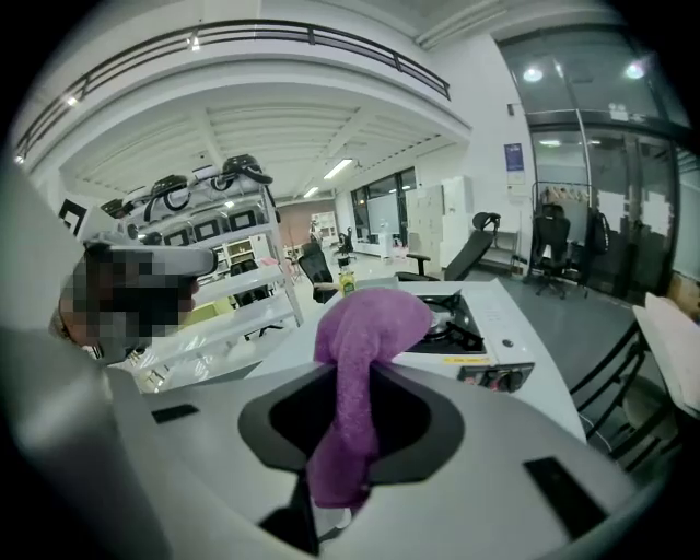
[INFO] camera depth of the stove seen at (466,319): 32 cm
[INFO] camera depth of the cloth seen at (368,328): 10 cm
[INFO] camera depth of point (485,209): 233 cm
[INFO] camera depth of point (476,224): 106 cm
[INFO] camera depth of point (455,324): 31 cm
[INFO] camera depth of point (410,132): 239 cm
